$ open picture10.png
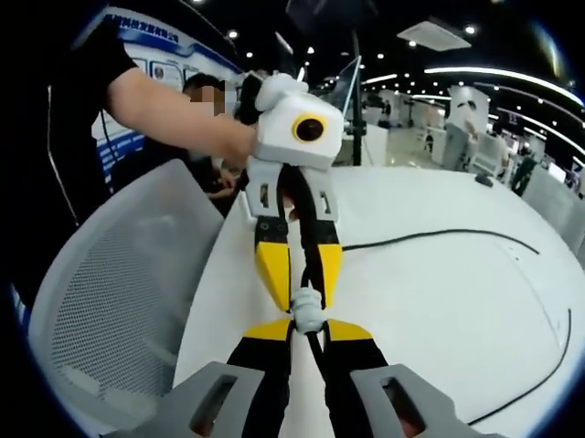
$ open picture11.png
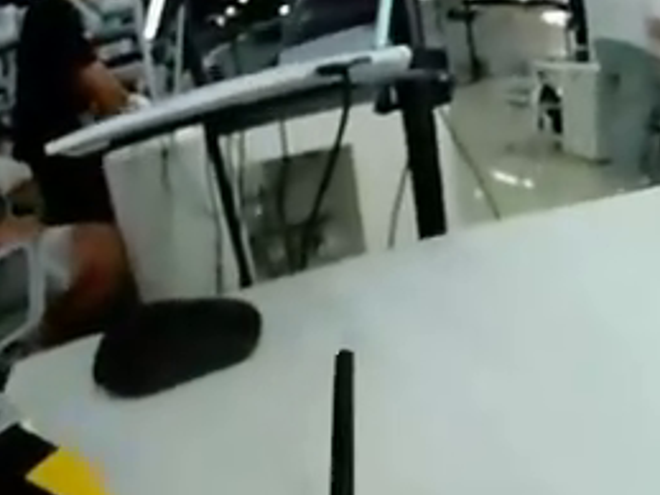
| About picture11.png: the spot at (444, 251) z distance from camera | 16.0 inches |
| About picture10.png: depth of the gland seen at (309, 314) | 4.3 inches |
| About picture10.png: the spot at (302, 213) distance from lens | 7.0 inches |
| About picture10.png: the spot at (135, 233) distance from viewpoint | 7.8 inches |
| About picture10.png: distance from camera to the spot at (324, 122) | 5.5 inches |
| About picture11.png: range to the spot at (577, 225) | 16.6 inches |
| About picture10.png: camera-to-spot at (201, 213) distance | 13.2 inches |
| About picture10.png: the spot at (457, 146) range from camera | 92.7 inches |
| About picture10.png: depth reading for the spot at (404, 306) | 7.7 inches |
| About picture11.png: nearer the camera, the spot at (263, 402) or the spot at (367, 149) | the spot at (263, 402) |
